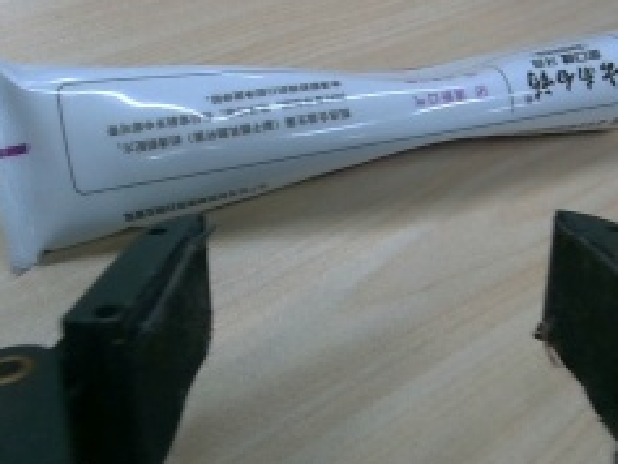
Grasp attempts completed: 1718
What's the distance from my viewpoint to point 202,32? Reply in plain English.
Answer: Somewhere near 17.3cm.
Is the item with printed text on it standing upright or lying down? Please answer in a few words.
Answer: Lying down.
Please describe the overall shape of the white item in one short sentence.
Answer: It is a long tube with a wide, flat end at the left.
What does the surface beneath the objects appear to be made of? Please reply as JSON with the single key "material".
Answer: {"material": "wood or wood-effect laminate"}
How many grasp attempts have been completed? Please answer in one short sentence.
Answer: A total of 1718 grasp attempts have been completed.
